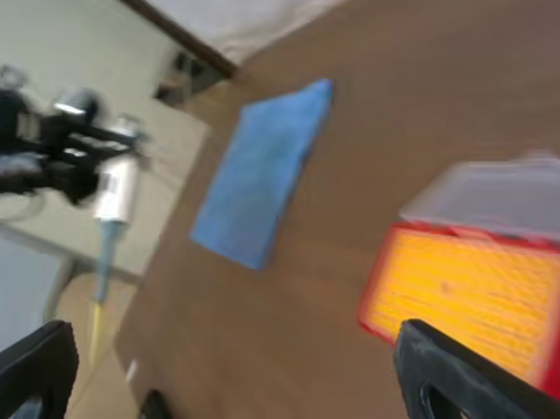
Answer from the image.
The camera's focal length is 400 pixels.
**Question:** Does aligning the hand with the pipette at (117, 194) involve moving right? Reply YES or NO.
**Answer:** NO.

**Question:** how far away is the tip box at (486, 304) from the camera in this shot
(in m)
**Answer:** About 0.233 m.

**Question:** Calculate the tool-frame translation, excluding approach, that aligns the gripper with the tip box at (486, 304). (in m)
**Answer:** Right by 0.146 m / down by 0.087 m.

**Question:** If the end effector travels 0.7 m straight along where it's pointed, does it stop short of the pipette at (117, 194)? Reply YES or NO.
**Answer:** NO.

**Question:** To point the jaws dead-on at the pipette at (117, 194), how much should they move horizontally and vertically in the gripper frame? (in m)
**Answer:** Left by 0.136 m / down by 0.124 m.

